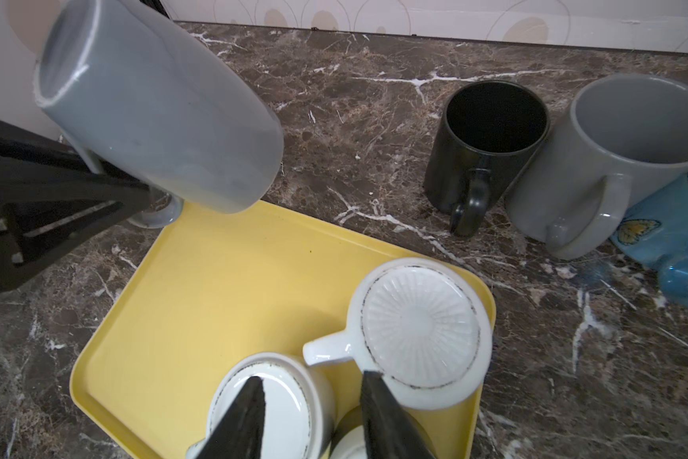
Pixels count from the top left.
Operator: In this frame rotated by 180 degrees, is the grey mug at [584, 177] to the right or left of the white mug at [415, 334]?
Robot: left
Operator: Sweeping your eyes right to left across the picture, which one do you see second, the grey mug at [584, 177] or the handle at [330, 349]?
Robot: the handle
